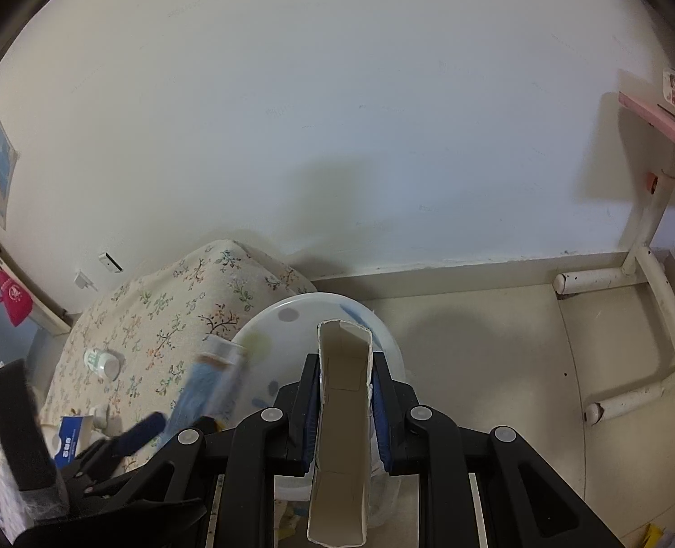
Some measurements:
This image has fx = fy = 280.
farthest of the open blue carton at (344,407) and the bin at (299,308): The bin
the surface at (559,379) observed depth: 351 mm
Euclidean distance the bin at (299,308) to the surface at (266,165): 262 mm
estimated depth of the surface at (515,314): 466 mm
farther from camera (the surface at (270,64) vs the surface at (351,412)): The surface at (270,64)
straight-line distance the surface at (559,379) to the open blue carton at (344,407): 487 mm
sensor-to-surface at (266,165) distance: 411 mm
